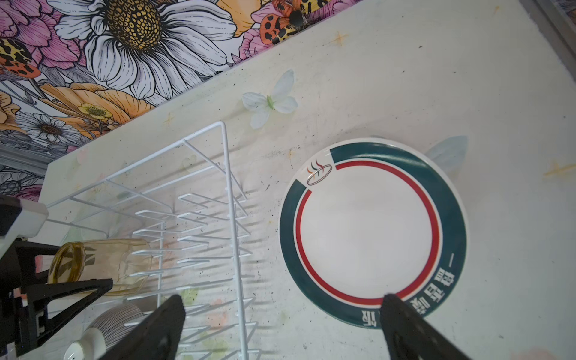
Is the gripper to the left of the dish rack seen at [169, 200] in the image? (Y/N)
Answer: N
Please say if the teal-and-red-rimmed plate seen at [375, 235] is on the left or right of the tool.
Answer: right
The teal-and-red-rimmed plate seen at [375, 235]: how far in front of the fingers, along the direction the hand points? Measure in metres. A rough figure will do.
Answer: 0.11
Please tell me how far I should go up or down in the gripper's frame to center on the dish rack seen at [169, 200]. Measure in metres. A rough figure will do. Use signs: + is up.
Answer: -0.10
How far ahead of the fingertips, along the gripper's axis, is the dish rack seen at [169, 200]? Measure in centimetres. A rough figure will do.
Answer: 28
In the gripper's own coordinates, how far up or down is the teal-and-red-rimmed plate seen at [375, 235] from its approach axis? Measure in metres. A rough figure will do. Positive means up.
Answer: -0.05
